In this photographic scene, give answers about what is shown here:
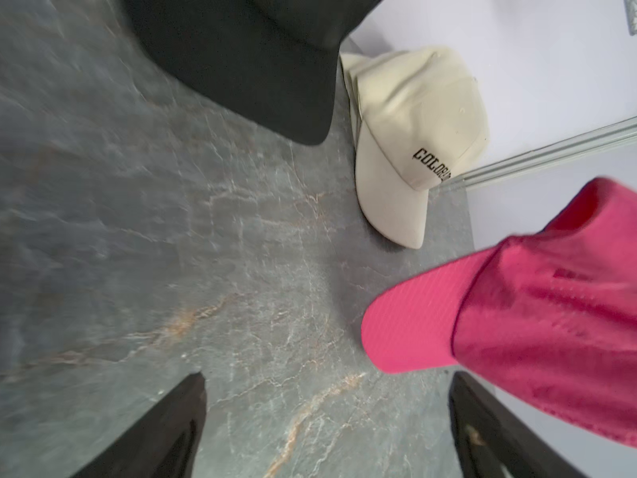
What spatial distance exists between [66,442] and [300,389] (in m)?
0.134

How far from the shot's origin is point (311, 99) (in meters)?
0.230

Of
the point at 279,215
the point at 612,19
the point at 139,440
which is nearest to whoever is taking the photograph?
the point at 139,440

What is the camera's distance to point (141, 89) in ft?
0.526

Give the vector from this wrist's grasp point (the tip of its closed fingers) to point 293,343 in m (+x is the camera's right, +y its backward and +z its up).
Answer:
(-0.021, -0.114, -0.027)

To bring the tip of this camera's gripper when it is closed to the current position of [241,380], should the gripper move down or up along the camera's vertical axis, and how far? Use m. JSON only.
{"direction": "down", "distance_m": 0.036}

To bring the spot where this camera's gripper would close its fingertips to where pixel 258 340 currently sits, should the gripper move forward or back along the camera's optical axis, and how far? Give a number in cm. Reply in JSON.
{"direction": "forward", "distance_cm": 9.3}

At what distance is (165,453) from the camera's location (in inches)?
3.22

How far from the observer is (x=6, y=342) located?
108mm

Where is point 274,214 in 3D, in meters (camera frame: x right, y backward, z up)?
(-0.036, -0.219, 0.019)

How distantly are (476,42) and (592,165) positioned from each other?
42.5 centimetres

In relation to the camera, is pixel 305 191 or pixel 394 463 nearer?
pixel 305 191

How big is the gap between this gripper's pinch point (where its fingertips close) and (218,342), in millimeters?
97

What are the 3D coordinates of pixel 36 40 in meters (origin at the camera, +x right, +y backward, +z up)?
(-0.136, -0.129, 0.089)

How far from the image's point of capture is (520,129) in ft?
1.955

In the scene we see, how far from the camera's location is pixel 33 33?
0.129 meters

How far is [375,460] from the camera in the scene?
0.257 meters

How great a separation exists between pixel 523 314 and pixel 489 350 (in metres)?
0.035

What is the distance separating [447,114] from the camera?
29.7cm

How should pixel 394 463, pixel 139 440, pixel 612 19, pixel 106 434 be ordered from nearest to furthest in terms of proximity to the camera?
pixel 139 440 → pixel 106 434 → pixel 394 463 → pixel 612 19

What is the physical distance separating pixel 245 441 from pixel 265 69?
0.767ft

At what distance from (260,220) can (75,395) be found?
5.22 inches

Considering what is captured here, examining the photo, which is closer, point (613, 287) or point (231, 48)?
point (613, 287)

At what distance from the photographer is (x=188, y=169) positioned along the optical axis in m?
0.173

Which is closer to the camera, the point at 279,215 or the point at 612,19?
the point at 279,215

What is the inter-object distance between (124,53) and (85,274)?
0.120m

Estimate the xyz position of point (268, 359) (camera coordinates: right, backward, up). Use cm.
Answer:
(-3.5, -19.2, -8.0)
